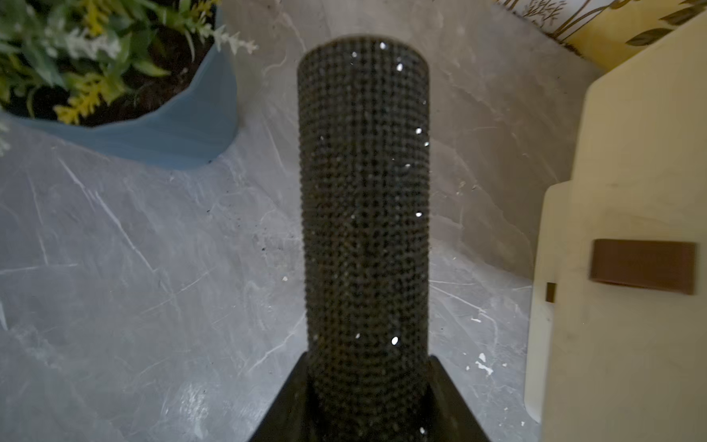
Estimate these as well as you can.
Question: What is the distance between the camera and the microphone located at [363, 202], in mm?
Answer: About 63 mm from the camera.

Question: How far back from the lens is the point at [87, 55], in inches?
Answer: 4.9 in, roughly.

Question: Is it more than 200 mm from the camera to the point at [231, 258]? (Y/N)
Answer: Y

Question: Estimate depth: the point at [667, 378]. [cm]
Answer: That's 10.7 cm.

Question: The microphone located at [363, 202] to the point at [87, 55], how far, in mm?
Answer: Straight line: 152 mm.

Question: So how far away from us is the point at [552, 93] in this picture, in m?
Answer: Approximately 0.361 m.

